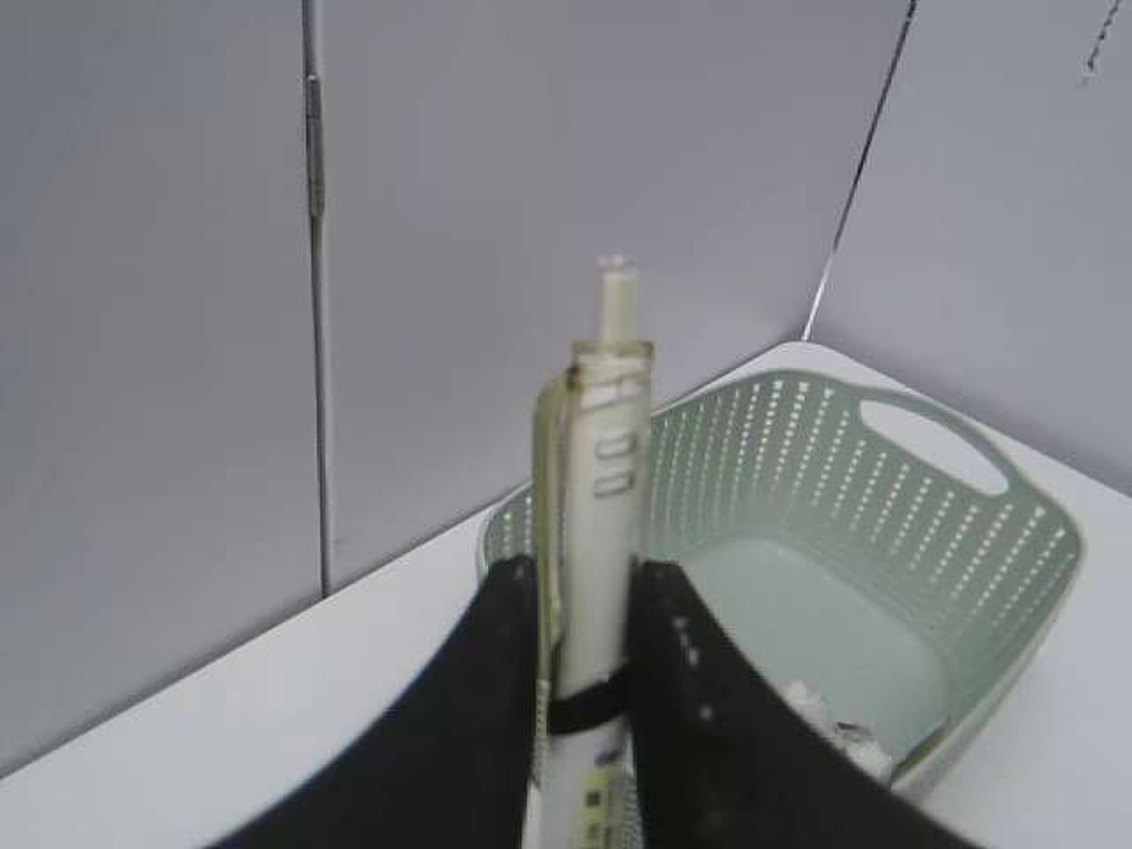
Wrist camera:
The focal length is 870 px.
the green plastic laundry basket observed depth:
415 mm
